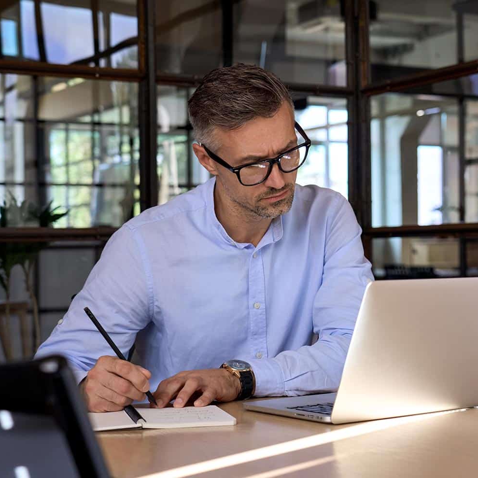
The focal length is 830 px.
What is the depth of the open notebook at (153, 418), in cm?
140.4
